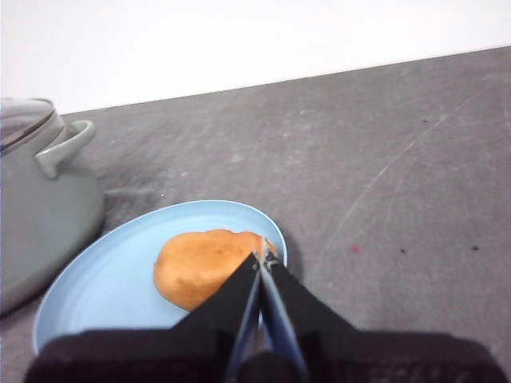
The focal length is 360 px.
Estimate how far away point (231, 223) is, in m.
0.354
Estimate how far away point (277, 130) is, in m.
0.548
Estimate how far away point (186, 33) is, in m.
0.741
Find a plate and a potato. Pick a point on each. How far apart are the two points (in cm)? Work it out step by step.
Plate: at (104, 283), depth ≈ 32.4 cm
Potato: at (200, 267), depth ≈ 24.7 cm
Offset across the image ≈ 10.3 cm
Depth offset = 32.4 − 24.7 = 7.7 cm
Straight-line distance = √(offset across the image² + depth offset²) = √(10.3² + 7.7²) = 12.9 cm
